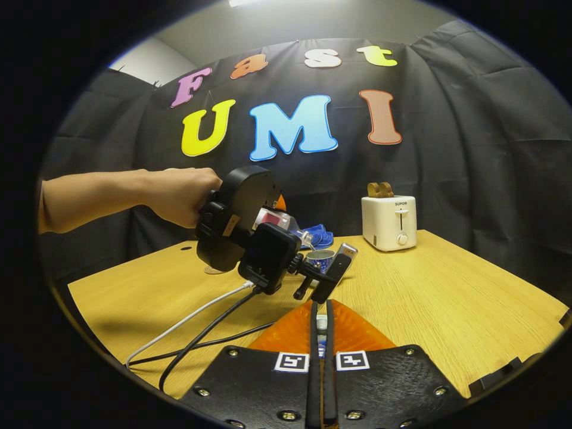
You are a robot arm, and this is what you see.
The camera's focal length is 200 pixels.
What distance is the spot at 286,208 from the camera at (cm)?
~71.7 cm

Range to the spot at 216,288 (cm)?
~35.3 cm

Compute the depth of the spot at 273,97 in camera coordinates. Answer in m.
~0.678 m

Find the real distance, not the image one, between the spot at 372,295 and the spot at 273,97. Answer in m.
~0.865 m

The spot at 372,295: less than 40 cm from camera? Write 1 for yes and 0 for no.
1

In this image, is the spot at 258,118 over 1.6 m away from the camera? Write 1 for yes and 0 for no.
0

